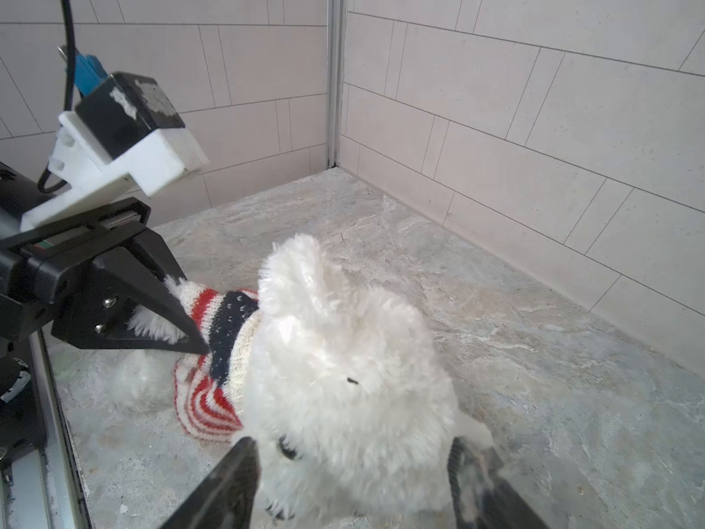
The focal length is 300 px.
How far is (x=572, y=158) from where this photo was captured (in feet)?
1.683

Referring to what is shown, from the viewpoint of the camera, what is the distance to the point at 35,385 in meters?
0.353

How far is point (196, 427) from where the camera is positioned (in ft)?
0.682

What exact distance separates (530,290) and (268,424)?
0.582 m

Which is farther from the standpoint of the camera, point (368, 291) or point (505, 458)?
point (505, 458)

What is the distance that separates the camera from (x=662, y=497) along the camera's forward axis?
332mm

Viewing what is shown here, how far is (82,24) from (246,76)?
0.899 ft

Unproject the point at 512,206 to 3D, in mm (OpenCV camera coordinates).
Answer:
(320, -105, 608)

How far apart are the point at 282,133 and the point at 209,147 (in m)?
0.190

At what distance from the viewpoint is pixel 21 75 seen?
0.466 metres

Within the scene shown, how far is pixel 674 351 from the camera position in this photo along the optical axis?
490 mm

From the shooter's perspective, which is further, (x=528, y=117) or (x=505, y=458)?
(x=528, y=117)

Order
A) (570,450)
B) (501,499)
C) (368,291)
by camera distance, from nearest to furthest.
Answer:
(501,499) < (368,291) < (570,450)

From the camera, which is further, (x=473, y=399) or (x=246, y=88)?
(x=246, y=88)

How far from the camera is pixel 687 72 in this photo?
399 mm

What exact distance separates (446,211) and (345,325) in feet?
2.154

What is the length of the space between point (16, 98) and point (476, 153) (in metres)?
0.788

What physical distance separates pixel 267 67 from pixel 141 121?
0.673 m

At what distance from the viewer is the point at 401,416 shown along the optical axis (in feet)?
0.376

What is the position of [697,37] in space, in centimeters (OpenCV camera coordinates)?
(41.3, -25.3, 38.6)

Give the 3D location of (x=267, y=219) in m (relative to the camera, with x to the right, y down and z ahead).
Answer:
(-0.192, -0.090, 0.668)

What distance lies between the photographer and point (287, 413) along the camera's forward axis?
0.121 meters

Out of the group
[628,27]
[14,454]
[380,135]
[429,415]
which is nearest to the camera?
[429,415]
